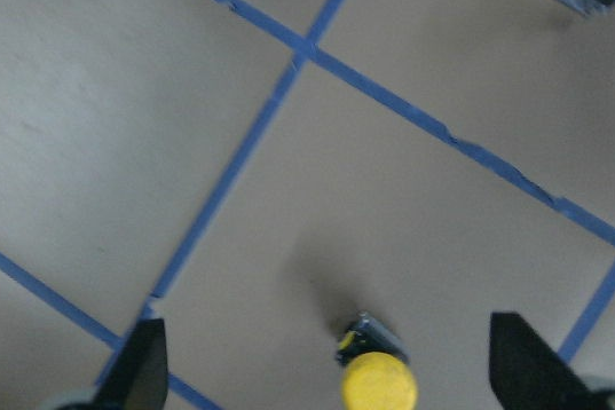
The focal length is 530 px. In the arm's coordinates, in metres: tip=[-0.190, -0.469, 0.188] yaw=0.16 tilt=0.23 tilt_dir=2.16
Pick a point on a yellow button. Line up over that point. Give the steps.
Yellow button: at (378, 381)
Going straight down, the gripper lands at: (333, 249)
Error right in the picture: about 0.023 m
Error up in the picture: about -0.060 m
Picture right, in the arm's axes = (cos(yaw), sin(yaw)) = (cos(0.16), sin(0.16)) = (0.987, 0.159)
Picture up, in the arm's axes = (-sin(yaw), cos(yaw)) = (-0.159, 0.987)
Move = error right * picture right + error up * picture up = 0.023 * (0.987, 0.159) + (-0.060) * (-0.159, 0.987) = (0.032, -0.056) m
New position = tip + move = (-0.190, -0.469) + (0.032, -0.056) = (-0.158, -0.525) m
Distance to move = sqrt(0.032^2 + (-0.056)^2) = 0.064 m
Lined up already (within 0.02 m)? 0.064 >= 0.02, so no
